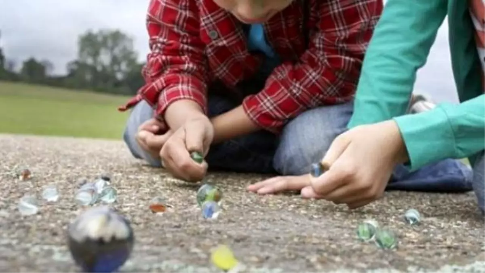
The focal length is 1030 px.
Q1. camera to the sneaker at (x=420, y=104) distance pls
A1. Estimated at 1556 millimetres.

